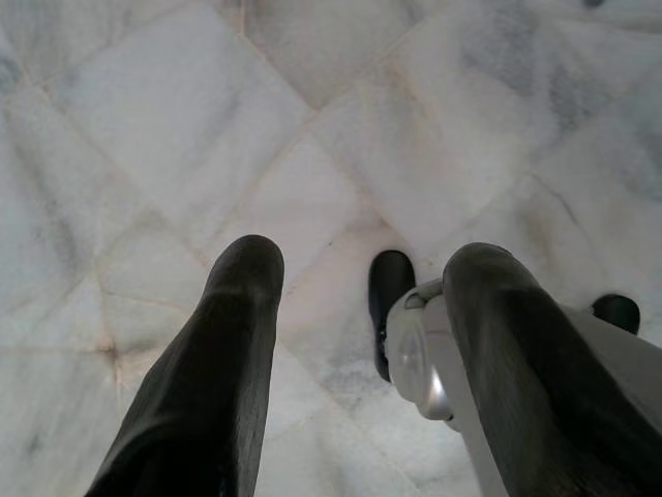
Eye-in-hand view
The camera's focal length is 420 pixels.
**Which lies at a shorter distance from the camera: the spot at (264, 152) or the spot at (184, 338)?**
the spot at (184, 338)

**what is distance of the marble floor tiles seen at (311, 124) to the camera
Use cm.**
64.6 centimetres

**In this picture, how far from the camera is the spot at (301, 298), in cm?**
65.1 centimetres

**Where along the depth axis is the spot at (385, 79), counting from the camera, in cm?**
63.7 centimetres

**The spot at (249, 74) — depth, in cm?**
65.2 centimetres

**Report the depth value at the spot at (166, 251). Use cm.**
66.8 centimetres

